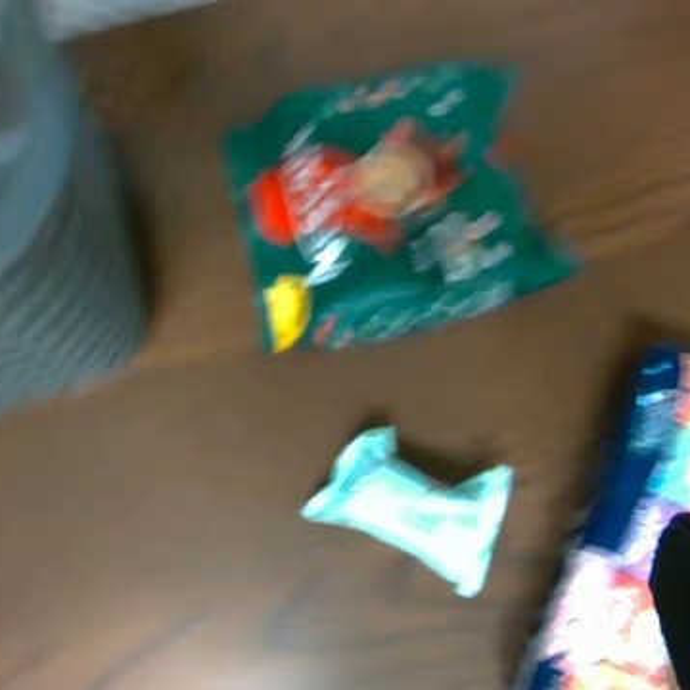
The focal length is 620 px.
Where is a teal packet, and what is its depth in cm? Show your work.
Position in the image: (411, 508)
Edges: (336, 457), (497, 537)
Apparent span = sqrt((497 - 336)^2 + (537 - 457)^2) = 180 px
True span ≈ 12.1 cm
Depth = focal length * true span / apparent span = 620 * 12.1 / 180 = 41.7 cm
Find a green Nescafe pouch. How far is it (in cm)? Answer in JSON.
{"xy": [380, 202], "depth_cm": 45.3}
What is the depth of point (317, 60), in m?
0.570
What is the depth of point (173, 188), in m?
0.542
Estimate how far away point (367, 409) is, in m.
0.480
